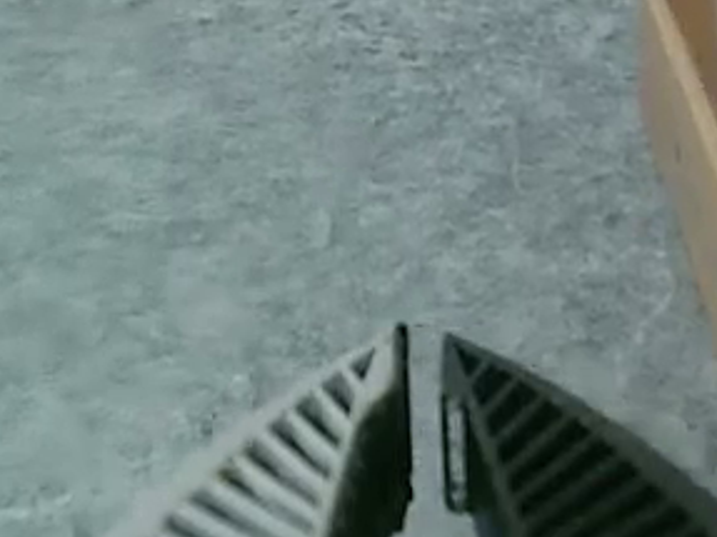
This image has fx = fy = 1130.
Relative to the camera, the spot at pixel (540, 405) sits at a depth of 4.5 inches.
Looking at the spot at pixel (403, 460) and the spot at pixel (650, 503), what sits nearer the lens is the spot at pixel (650, 503).
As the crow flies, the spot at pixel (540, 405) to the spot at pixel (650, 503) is 0.7 inches.
